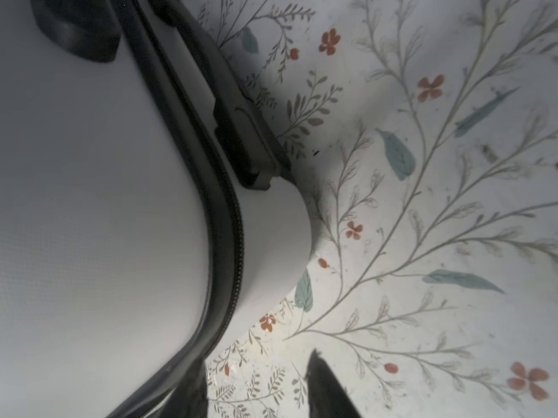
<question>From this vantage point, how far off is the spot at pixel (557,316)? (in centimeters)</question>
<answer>13.3</answer>
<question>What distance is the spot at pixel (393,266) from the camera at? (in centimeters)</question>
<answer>17.7</answer>
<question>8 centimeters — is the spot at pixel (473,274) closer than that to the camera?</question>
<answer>No.</answer>
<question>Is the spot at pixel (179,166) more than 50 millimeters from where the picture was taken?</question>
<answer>Yes.</answer>
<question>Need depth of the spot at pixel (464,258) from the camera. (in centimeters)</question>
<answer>15.4</answer>
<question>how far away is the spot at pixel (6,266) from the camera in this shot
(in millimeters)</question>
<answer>70</answer>
